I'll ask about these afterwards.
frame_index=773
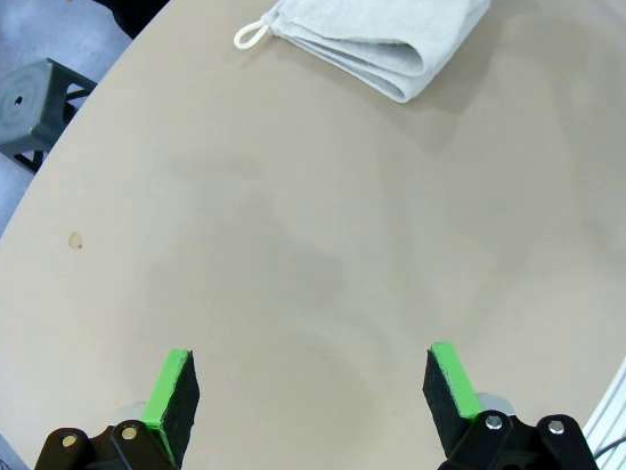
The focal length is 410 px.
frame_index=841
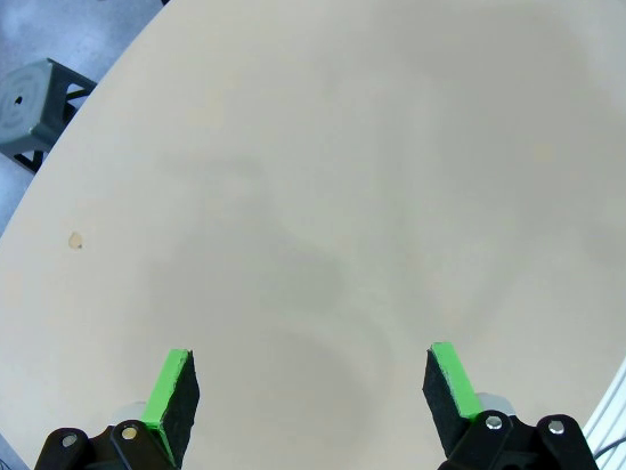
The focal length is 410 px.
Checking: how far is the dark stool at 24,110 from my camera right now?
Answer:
The dark stool at 24,110 appears at a camera distance of 0.958 m.
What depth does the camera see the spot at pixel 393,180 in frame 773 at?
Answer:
In camera coordinates, the spot at pixel 393,180 in frame 773 has a depth of 0.343 m.
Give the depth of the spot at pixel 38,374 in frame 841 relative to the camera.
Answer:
Seen from the camera, the spot at pixel 38,374 in frame 841 lies at a depth of 0.347 m.
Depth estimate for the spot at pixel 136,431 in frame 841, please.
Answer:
The distance between the lens and the spot at pixel 136,431 in frame 841 is 0.090 m.
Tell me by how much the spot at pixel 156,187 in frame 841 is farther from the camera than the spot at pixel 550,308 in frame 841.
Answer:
The difference in camera distance, the spot at pixel 156,187 in frame 841 minus the spot at pixel 550,308 in frame 841, is 0.051 m.
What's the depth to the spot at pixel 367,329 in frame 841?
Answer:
The camera is separated from the spot at pixel 367,329 in frame 841 by 0.326 m.
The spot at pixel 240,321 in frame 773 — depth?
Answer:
The camera is separated from the spot at pixel 240,321 in frame 773 by 0.337 m.
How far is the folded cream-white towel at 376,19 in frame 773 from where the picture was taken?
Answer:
Relative to the camera, the folded cream-white towel at 376,19 in frame 773 sits at a depth of 0.355 m.
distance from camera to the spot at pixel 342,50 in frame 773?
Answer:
The z-distance from the camera to the spot at pixel 342,50 in frame 773 is 0.362 m.
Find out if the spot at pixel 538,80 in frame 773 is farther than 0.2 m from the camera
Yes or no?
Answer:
yes
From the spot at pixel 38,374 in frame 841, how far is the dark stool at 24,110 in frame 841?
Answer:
The spot at pixel 38,374 in frame 841 and the dark stool at 24,110 in frame 841 sit about 0.967 m from each other.
